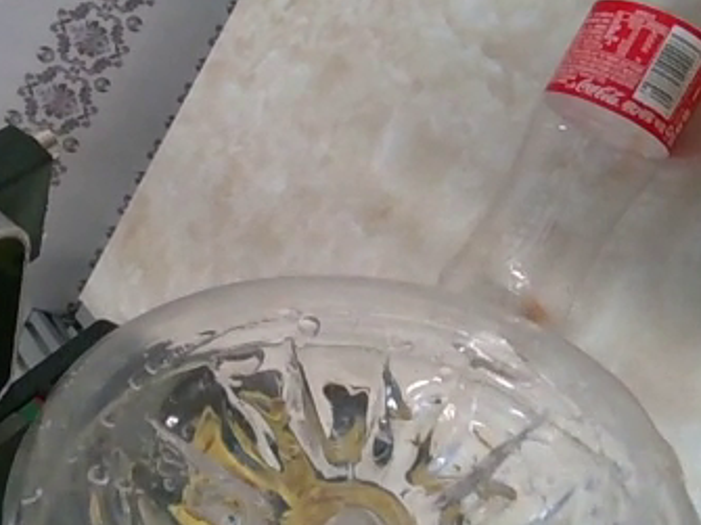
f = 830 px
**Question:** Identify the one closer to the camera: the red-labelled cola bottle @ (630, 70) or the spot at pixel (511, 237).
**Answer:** The red-labelled cola bottle @ (630, 70) is in front.

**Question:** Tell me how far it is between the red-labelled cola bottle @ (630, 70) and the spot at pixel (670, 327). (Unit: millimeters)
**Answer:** approx 110 millimetres

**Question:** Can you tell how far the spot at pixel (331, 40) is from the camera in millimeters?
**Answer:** Estimated at 584 millimetres.

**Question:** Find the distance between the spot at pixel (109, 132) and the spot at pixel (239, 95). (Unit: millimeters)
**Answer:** About 158 millimetres.

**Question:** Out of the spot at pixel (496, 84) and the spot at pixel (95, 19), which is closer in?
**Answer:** The spot at pixel (496, 84) is closest.

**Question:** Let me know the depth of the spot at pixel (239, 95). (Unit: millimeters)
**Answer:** It's roughly 639 millimetres from the lens.

